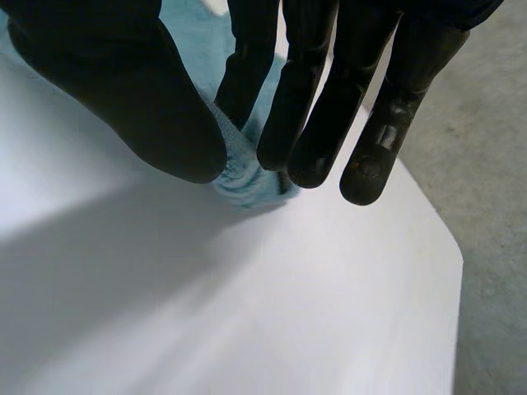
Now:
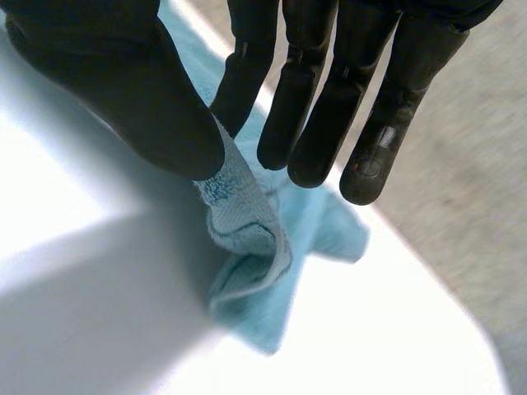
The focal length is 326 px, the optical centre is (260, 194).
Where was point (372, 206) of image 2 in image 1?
hidden
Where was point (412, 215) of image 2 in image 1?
[413, 140]
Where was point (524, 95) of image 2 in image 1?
out of view
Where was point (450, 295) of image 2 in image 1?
[435, 213]
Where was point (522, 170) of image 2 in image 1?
[524, 104]
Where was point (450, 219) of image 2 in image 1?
[448, 146]
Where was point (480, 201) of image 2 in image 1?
[478, 131]
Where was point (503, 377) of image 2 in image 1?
[468, 281]
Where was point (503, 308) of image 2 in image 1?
[480, 227]
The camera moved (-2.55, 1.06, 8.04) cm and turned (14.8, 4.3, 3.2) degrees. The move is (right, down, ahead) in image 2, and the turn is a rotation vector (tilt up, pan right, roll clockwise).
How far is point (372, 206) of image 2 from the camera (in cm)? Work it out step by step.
Match in image 1: hidden, so can't triangulate
Depth ≈ 62.8 cm
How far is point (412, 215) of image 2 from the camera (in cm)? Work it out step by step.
Match in image 1: (413, 140)
Lens distortion: small
Corrected for the turn = (413, 140) rotated by (-14.8, -4.3, -3.2) degrees = (382, 218)
Parallax in x = 382 - 412 = -30 px
Pixels from centre = 382 - 260 = 122 px
Depth = (focal length × move right - pixels from centre × move ahead) / parallax = (326 × (-2.55) - 122 × 8.04) / (-30) = (-831.3 - 980.88) / (-30) = -1812.18 / (-30) = 60.4 cm
